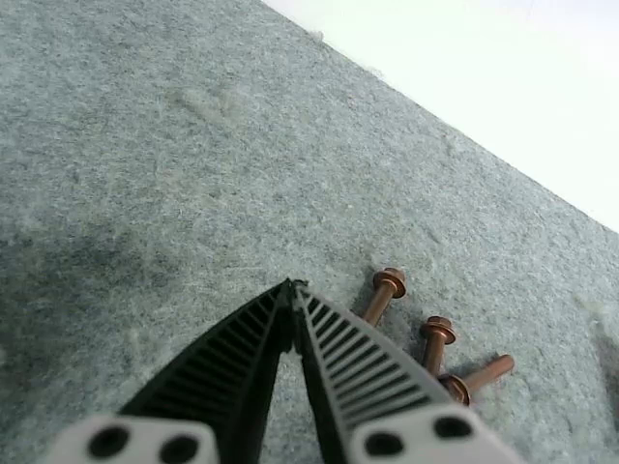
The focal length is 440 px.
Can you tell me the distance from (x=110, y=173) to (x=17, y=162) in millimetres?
39

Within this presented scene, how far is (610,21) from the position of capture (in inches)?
14.12

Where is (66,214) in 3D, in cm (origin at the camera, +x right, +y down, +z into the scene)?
(-10.9, -0.9, 19.8)

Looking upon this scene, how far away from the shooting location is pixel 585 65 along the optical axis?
38.6 centimetres

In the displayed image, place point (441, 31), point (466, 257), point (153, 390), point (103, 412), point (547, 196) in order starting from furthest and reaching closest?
point (547, 196) > point (441, 31) > point (466, 257) > point (103, 412) > point (153, 390)

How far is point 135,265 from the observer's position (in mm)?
200

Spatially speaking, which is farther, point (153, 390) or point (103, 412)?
point (103, 412)

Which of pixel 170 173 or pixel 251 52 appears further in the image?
pixel 251 52

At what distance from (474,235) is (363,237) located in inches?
4.62

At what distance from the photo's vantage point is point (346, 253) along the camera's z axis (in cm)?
26.8

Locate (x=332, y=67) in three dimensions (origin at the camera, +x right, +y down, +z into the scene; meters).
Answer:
(0.021, -0.150, 0.393)

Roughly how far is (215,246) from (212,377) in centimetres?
13.9

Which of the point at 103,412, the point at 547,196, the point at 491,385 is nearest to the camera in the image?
the point at 103,412

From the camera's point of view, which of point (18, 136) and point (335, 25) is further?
point (335, 25)

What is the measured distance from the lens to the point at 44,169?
0.206 metres

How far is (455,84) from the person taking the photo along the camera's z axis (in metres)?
0.418

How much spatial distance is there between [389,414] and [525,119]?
0.428m

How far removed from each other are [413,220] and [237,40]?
0.645 ft

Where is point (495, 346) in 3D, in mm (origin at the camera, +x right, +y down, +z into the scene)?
(123, 74, 287)

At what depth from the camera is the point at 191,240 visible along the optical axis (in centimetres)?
22.1

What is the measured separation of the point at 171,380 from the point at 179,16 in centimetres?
31.1

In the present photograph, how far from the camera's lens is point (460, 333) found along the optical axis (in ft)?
0.910

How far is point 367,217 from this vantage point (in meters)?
0.297
